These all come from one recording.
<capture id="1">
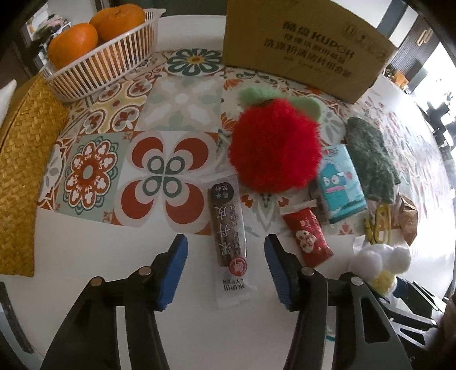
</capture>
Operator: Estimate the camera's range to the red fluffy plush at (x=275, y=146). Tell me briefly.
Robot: Looks like 10.9 centimeters.
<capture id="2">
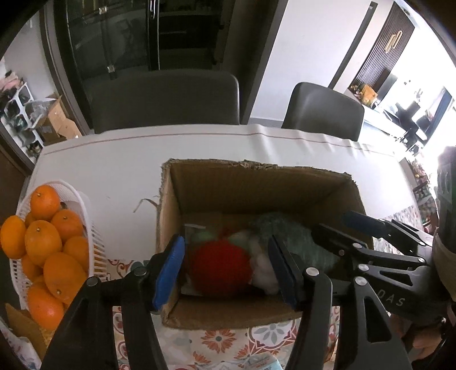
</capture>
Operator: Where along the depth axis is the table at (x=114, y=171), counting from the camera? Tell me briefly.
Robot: 30.4 centimeters, roughly.
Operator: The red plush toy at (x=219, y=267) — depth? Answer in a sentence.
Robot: That's 17.6 centimeters.
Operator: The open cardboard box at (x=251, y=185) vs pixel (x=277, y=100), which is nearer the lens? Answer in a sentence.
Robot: Pretty sure it's the open cardboard box at (x=251, y=185).
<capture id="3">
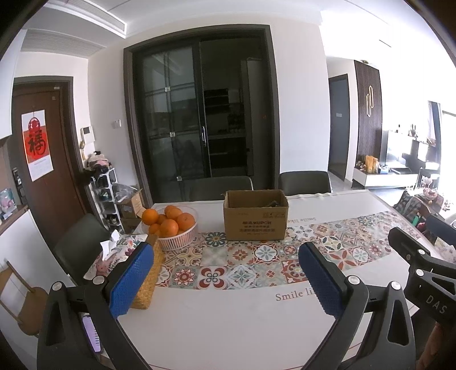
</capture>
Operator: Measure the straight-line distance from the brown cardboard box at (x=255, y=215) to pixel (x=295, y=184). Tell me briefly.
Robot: approx 53.8 centimeters
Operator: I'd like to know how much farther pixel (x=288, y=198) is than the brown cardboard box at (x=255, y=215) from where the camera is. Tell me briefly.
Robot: Something like 35.8 centimeters.
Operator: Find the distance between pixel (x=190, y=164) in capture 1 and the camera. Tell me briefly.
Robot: 15.5 centimeters.
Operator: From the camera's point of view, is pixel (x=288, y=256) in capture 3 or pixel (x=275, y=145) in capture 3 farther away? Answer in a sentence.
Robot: Pixel (x=275, y=145) in capture 3 is the farther one.
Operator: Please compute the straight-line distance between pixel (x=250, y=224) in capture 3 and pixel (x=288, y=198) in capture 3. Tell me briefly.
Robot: About 44.1 centimeters, straight-line.
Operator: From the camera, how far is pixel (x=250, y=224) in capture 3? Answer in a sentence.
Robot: It's roughly 62.0 centimeters from the lens.
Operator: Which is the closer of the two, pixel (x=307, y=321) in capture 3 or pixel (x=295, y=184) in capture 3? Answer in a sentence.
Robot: Pixel (x=307, y=321) in capture 3 is the nearer one.
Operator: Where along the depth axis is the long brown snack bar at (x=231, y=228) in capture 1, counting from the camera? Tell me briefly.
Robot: Approximately 13.0 centimeters.
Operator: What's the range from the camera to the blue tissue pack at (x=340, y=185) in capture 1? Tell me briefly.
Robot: Around 13.3 centimeters.
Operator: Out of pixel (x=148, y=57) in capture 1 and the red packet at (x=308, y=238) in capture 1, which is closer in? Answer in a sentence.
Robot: The red packet at (x=308, y=238) in capture 1 is closer to the camera.
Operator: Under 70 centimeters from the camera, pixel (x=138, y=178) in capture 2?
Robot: yes
